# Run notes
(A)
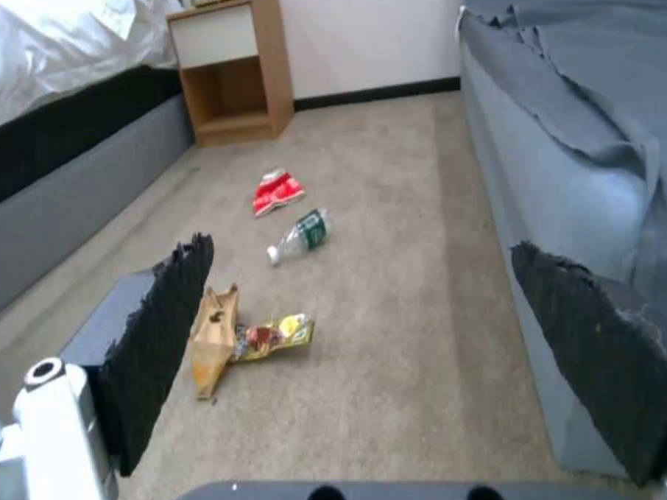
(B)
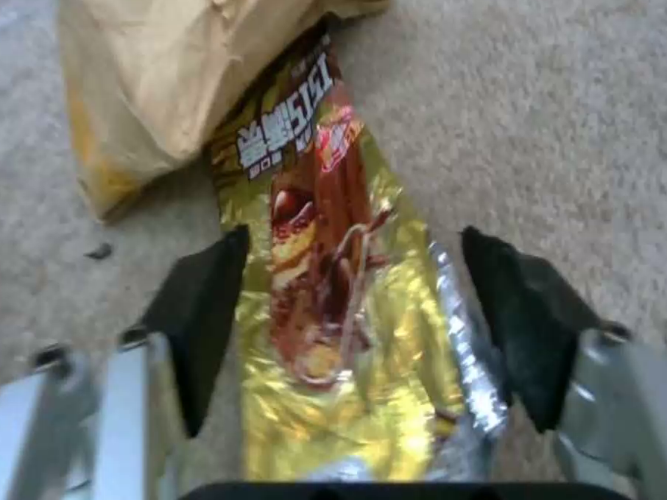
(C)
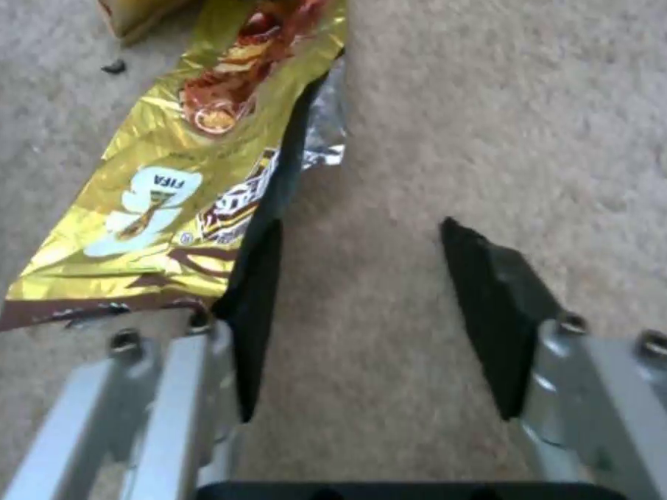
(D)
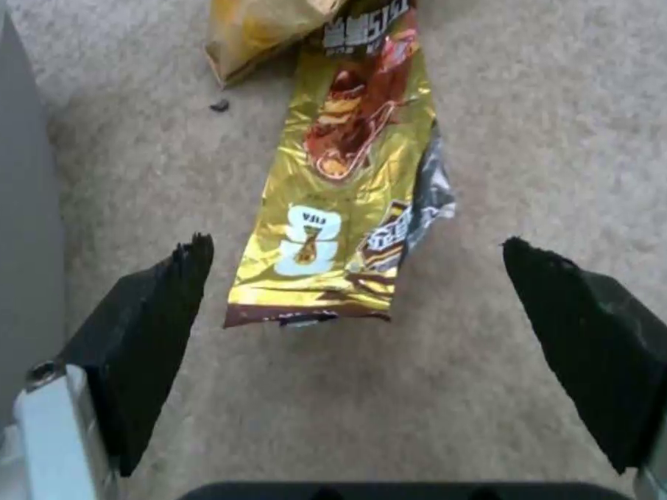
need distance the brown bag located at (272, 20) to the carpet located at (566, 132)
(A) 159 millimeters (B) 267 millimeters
A
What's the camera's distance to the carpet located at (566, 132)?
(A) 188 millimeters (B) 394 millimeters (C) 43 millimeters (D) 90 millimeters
A
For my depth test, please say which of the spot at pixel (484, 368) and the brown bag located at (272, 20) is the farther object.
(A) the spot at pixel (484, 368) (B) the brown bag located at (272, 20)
B
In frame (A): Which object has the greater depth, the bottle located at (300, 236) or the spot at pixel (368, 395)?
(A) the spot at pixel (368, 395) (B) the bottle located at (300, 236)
B
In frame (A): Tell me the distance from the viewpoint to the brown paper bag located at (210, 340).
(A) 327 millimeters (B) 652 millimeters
B
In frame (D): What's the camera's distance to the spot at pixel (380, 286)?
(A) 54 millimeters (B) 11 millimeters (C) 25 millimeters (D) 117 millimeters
D
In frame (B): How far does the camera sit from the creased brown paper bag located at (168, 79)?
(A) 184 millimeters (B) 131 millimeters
B
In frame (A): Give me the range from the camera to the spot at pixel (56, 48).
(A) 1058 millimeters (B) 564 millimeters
A
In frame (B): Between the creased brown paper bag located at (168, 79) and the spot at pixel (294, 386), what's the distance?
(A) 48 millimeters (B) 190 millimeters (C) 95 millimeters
C
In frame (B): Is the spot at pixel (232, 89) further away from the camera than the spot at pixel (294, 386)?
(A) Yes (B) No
A
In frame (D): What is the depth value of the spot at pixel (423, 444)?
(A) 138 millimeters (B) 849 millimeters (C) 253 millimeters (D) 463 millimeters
A
